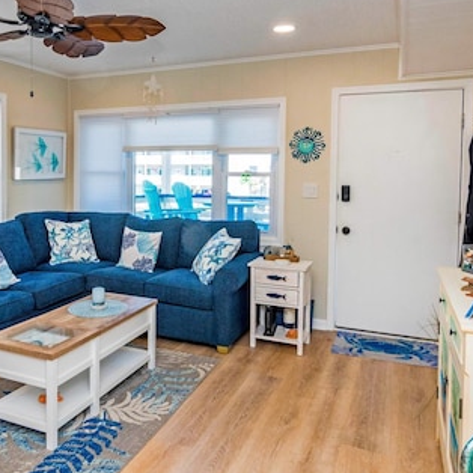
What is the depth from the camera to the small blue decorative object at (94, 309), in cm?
293.8
